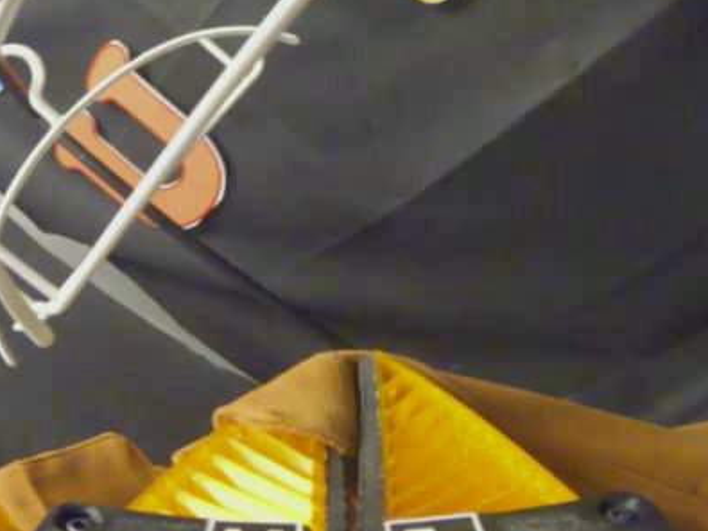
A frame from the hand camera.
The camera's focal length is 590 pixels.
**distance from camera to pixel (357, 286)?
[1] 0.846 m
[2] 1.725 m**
[1] 0.846 m

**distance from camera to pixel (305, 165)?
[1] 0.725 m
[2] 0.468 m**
[1] 0.725 m

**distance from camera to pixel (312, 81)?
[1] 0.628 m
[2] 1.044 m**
[1] 0.628 m

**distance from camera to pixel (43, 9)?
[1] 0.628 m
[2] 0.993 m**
[1] 0.628 m

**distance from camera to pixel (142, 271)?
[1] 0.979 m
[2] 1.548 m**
[1] 0.979 m

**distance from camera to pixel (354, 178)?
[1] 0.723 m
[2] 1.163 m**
[1] 0.723 m

